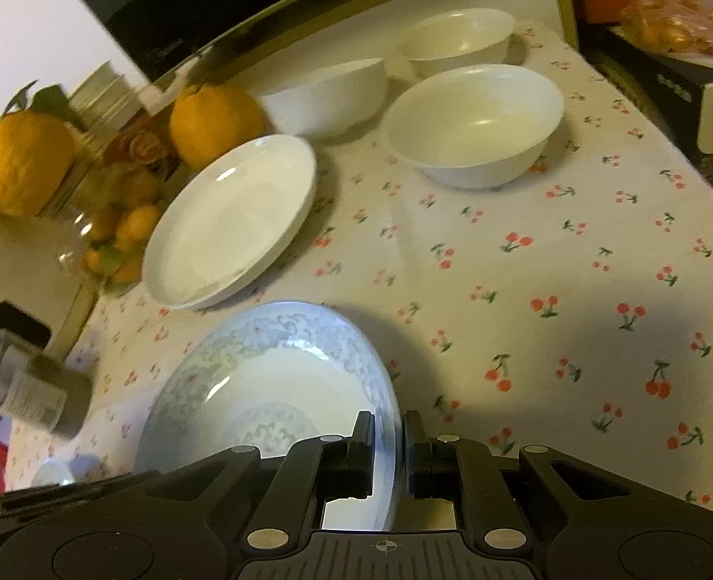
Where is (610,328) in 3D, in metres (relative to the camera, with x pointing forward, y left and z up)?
(0.164, -0.119, -0.016)

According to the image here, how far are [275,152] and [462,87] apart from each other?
0.535 ft

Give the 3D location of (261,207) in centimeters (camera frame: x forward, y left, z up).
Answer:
(33.1, 8.0, 7.0)

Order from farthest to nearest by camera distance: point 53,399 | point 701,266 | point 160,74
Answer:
point 160,74 → point 53,399 → point 701,266

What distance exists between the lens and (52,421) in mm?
280

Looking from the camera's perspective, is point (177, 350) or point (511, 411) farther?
point (177, 350)

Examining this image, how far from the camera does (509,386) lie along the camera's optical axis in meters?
0.17

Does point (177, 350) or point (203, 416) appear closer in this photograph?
point (203, 416)

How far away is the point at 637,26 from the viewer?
368 mm

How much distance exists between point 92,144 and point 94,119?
0.03 meters

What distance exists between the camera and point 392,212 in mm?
264

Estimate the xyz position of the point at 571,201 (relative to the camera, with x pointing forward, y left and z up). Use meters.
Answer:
(0.210, -0.124, 0.054)

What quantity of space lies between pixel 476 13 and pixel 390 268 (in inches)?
11.09

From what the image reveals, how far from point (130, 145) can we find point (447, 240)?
14.46 inches

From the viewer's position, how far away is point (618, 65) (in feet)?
1.51

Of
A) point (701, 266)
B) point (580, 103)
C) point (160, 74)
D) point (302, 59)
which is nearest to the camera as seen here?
point (701, 266)

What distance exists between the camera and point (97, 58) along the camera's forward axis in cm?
37.8

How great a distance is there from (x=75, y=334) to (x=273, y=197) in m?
0.28

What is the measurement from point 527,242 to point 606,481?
165 millimetres

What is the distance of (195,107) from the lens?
0.34m

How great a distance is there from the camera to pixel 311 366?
0.620 feet

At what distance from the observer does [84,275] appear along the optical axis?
389 millimetres

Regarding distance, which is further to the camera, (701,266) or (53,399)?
(53,399)
